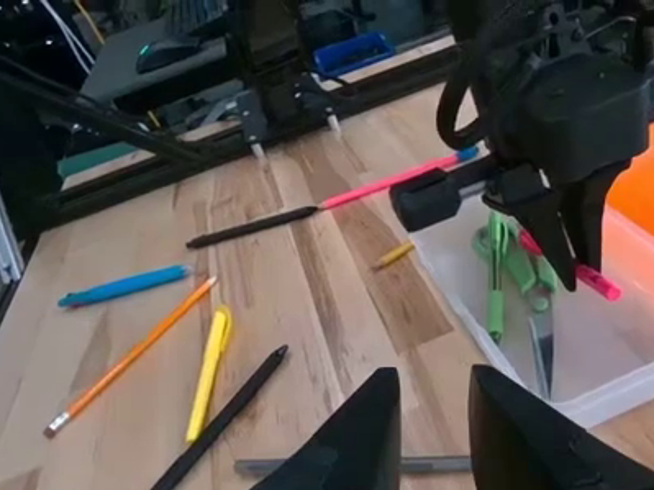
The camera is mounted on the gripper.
After a left-right mirror of this image, would the yellow pen at 223,317 sit in the right or left half? Answer: Right
When passing the black pen at 245,395 over to the pink highlighter at 590,277, does the object travel rightward in the photo? Answer: Yes
Sliding the pink highlighter at 590,277 straight sideways in the image until it meets the yellow pen at 223,317, which direction would it travel: right or left? Answer: Left
